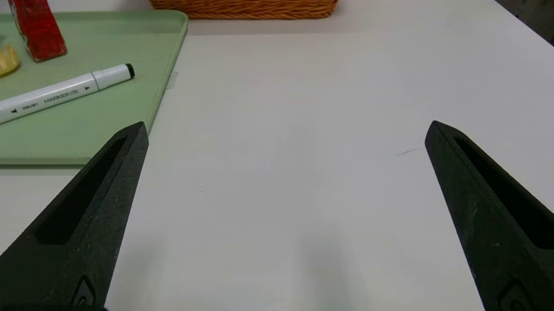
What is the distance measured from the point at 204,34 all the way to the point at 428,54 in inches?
9.80

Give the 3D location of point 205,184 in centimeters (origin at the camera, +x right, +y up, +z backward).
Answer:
(-5.0, -2.0, -25.2)

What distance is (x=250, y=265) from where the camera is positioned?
0.208m

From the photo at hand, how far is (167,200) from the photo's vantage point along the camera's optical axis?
0.788 ft

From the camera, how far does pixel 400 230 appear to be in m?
0.228

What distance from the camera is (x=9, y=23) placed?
0.439 metres

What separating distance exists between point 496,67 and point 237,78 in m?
0.257

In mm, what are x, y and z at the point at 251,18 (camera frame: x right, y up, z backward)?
(-32, 172, -454)

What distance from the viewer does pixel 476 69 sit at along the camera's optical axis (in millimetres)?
369

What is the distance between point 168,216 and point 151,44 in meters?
0.245

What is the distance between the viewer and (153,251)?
21.3cm

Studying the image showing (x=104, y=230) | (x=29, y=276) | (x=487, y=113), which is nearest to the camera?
(x=29, y=276)

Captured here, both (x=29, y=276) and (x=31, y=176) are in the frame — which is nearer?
(x=29, y=276)

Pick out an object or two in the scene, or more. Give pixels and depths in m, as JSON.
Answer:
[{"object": "marker", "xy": [40, 97], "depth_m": 0.301}, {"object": "tray", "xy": [60, 142], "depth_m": 0.278}]

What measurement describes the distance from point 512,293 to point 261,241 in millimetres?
154

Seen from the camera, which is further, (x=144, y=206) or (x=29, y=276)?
(x=144, y=206)

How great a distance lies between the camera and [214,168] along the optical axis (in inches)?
10.37

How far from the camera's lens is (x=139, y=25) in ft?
1.429
